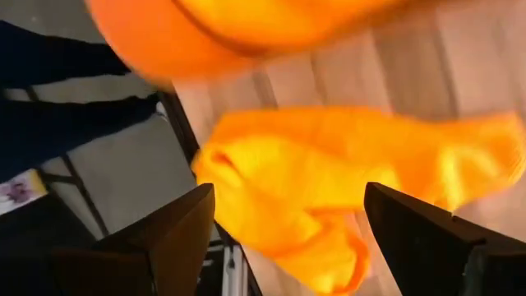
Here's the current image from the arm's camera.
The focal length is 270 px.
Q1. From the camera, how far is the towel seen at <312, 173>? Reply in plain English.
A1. About 21.5 cm from the camera.

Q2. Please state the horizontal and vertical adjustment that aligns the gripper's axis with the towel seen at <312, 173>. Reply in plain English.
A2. Shift 2.5 cm right and 3.9 cm down.

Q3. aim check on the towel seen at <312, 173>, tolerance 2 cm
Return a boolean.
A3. False

